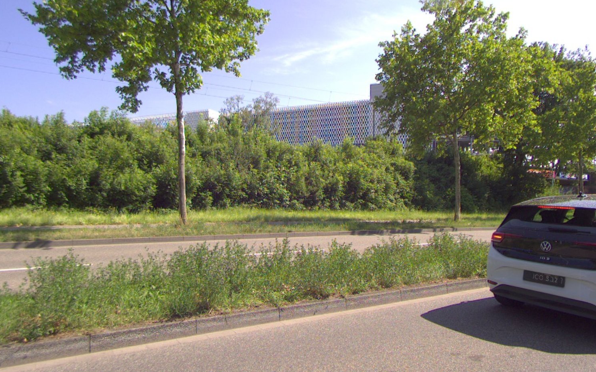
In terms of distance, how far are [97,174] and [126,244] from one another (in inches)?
558

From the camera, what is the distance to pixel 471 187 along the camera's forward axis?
138 feet

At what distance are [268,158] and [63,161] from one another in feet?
43.9

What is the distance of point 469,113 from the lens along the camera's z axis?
23.5 m

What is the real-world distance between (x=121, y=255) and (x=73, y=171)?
15348 mm

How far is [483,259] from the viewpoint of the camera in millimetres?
4811

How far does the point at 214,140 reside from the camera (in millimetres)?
31216

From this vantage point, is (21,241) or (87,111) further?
(87,111)

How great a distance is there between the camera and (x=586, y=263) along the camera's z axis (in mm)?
4026

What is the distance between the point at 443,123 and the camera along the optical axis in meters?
21.4

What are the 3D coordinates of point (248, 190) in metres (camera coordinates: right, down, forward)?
(-3.45, 0.27, 27.41)

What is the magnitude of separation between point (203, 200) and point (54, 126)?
998cm

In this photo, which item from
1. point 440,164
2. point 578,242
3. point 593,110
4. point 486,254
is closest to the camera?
point 578,242

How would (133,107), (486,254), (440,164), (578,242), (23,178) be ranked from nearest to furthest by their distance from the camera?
(578,242) < (486,254) < (133,107) < (23,178) < (440,164)

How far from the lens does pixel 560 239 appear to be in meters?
4.30

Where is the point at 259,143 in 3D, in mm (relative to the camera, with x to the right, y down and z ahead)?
(-3101, -3297, 31432)

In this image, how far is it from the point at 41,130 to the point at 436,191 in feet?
110

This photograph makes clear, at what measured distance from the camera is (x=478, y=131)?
73.2ft

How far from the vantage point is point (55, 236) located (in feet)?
33.9

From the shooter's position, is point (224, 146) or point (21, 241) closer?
point (21, 241)

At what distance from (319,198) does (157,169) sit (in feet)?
40.2

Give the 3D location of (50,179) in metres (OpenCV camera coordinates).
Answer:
(-13.71, -0.34, 21.42)

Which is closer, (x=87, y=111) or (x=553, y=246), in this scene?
(x=553, y=246)
